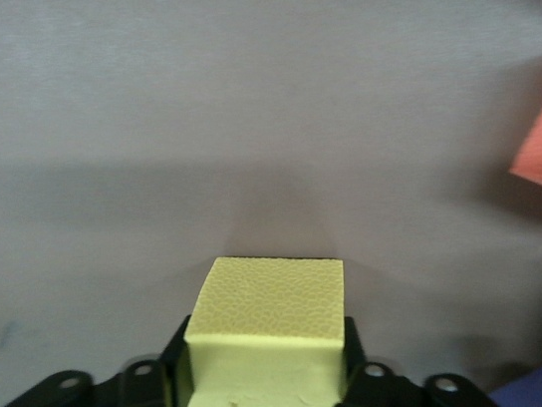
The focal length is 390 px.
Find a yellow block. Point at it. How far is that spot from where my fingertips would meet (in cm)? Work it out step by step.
Where the fingertips would meet: pixel (268, 349), depth ≈ 16.4 cm
Yellow block: pixel (264, 333), depth ≈ 13.3 cm
Ahead = object depth - fingertip depth = 13.3 - 16.4 = -3.1 cm
Right of the fingertips ≈ 0.0 cm
Down from the fingertips ≈ -1.8 cm
Total distance = √(ahead² + right² + down²) = √((-3.1)² + 0.0² + (-1.8)²) = 3.6 cm
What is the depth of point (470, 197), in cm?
17.5
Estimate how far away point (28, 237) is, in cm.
19.3
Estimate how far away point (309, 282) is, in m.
0.159
